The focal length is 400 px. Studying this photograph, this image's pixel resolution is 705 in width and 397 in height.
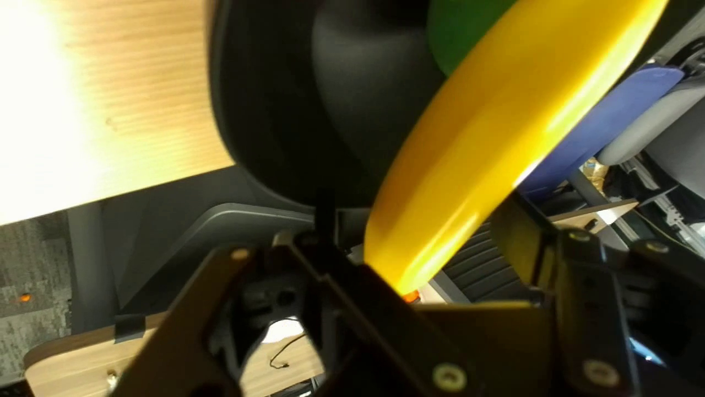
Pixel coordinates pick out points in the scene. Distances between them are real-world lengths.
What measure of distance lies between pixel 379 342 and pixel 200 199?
0.84 meters

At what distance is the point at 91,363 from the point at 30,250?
0.79m

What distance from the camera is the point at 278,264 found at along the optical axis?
11.3 cm

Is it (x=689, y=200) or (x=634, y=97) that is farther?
(x=689, y=200)

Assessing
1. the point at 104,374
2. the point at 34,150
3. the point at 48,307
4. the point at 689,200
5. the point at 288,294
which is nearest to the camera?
the point at 288,294

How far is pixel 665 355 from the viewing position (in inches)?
4.30

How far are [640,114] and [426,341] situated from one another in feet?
6.41

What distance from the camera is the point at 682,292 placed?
0.10m

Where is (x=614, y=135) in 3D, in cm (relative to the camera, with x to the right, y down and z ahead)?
(107.4, -26.6, 165.8)

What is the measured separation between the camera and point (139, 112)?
162 mm

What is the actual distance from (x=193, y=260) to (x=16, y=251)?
2.162 ft

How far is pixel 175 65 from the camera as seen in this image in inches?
6.12

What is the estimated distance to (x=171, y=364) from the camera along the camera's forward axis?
0.08 meters

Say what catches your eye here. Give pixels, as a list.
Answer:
- banana (484, 143)

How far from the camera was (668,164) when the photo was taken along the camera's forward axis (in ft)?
6.56

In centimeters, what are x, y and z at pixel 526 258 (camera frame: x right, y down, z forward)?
(5.8, 1.9, 13.5)

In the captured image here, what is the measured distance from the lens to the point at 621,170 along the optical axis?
7.543ft
